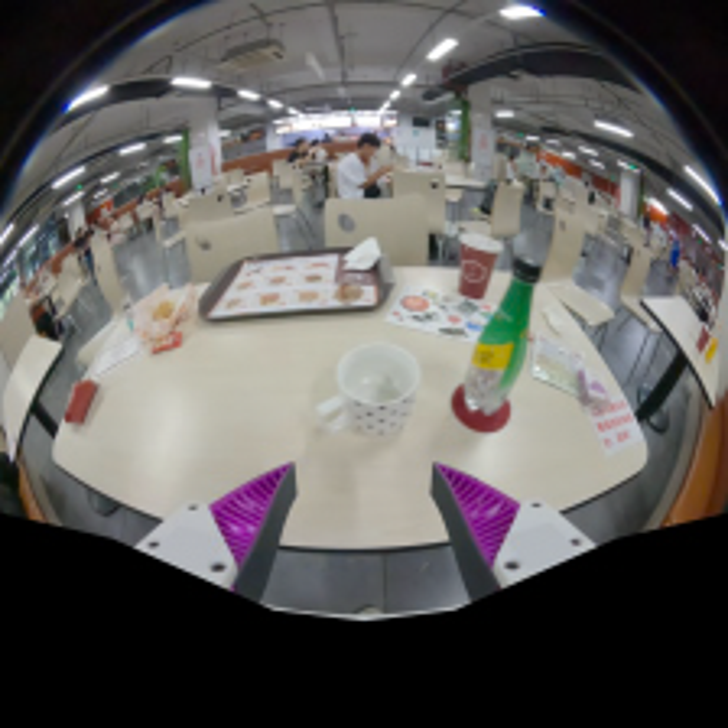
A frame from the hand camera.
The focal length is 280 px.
Input: Is the tray at (294, 287) or is the red cup at (479, 261) the farther one from the camera?
[A] the tray
[B] the red cup
Output: A
Input: Can you tell how far the spot at pixel (463, 183) is from the camera?
[A] 184 cm
[B] 96 cm
Output: A
Input: Checking: how far is the red cup at (479, 261) from the plate at (424, 307)?
[A] 15 cm
[B] 7 cm
Output: A
Input: Tell which is farther away: the beige table at (229, 407) or the plate at (424, 307).
[A] the plate
[B] the beige table
Output: A
Input: The spot at pixel (310, 479) is how far from the camera?
[A] 15 cm
[B] 30 cm
Output: B
Input: What depth would a depth sensor at the camera report for the spot at pixel (261, 134)?
[A] 487 cm
[B] 76 cm
[C] 262 cm
[D] 141 cm
Output: A
